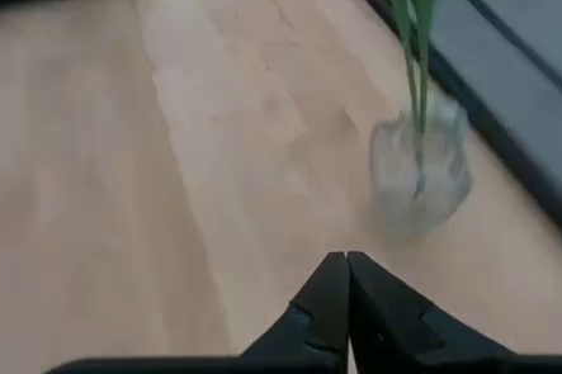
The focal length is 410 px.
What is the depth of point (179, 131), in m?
0.44
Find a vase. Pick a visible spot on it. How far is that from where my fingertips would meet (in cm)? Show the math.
Where the fingertips would meet: pixel (346, 268), depth: about 10.9 cm
Vase: pixel (419, 195), depth: about 29.3 cm
Ahead = object depth - fingertip depth = 29.3 - 10.9 = 18.4 cm
Right of the fingertips: about 7.0 cm
Down from the fingertips: about -2.0 cm
Straight-line distance = sqrt(ahead^2 + right^2 + down^2) = sqrt(18.4^2 + 7.0^2 + (-2.0)^2) = 19.8 cm
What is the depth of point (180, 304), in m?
0.34
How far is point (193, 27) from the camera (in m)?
0.54
